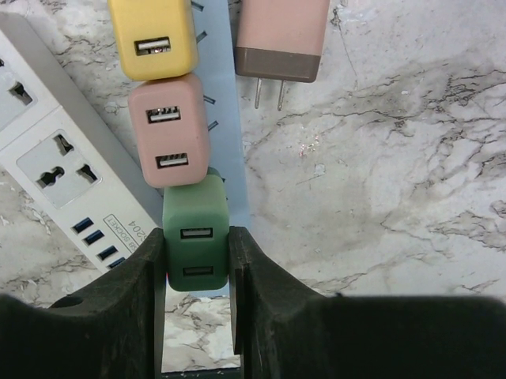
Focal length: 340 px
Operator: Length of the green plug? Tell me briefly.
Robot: around 4.3 centimeters
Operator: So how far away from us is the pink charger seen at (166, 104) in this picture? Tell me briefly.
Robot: 12.5 centimeters.
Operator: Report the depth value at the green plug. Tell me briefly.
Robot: About 12.8 centimeters.
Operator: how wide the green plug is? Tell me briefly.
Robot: 2.5 centimeters wide.
